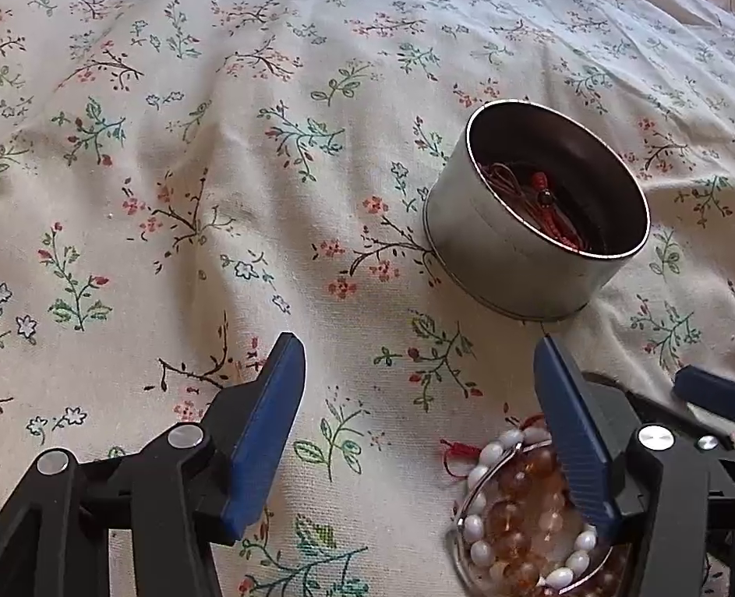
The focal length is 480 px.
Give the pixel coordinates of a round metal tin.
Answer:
[528, 221]

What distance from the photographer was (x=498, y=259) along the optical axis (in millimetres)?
188

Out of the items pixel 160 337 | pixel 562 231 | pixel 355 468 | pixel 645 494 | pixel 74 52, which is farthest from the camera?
pixel 74 52

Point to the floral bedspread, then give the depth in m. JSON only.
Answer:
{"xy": [123, 150], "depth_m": 0.224}

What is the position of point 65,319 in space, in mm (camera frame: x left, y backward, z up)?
(127, -173, -14)

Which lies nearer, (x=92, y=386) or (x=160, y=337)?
(x=92, y=386)

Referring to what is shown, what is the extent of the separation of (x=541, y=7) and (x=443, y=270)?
1.166 ft

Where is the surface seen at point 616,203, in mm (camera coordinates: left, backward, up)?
(-126, -217, 45)

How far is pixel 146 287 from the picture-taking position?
19.4 centimetres

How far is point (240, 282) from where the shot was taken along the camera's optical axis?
6.93 inches

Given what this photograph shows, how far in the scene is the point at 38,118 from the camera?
0.645ft

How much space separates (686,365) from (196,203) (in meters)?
0.25

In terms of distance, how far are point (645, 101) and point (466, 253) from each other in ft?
0.70

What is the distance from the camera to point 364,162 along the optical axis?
0.757 ft

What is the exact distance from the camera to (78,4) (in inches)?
11.61

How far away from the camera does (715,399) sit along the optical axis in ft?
0.57

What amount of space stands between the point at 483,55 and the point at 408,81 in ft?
0.25

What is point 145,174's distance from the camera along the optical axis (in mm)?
229

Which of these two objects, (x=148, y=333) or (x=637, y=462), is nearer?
(x=637, y=462)
